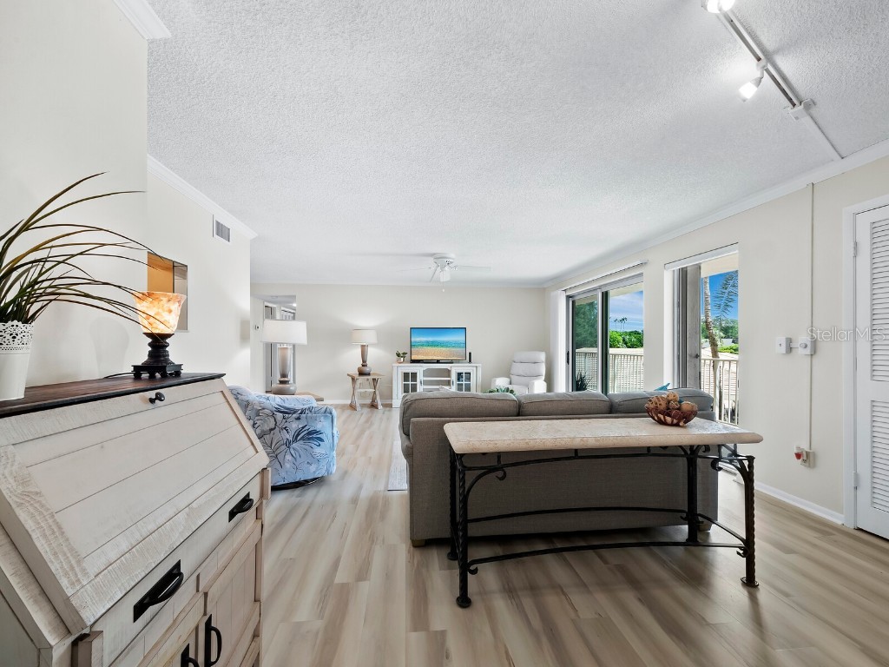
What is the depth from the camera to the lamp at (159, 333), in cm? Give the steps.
Opposite edges: (160, 291), (157, 377)
Actual span parallel to the image plane ≈ 29.5 cm
Span in pixels = √((160 - 157)² + (377 - 291)²) = 86 px
Focal length ≈ 360 px
Distance = focal length · actual span / span in pixels = 360 · 29.5 / 86 = 123.5 cm
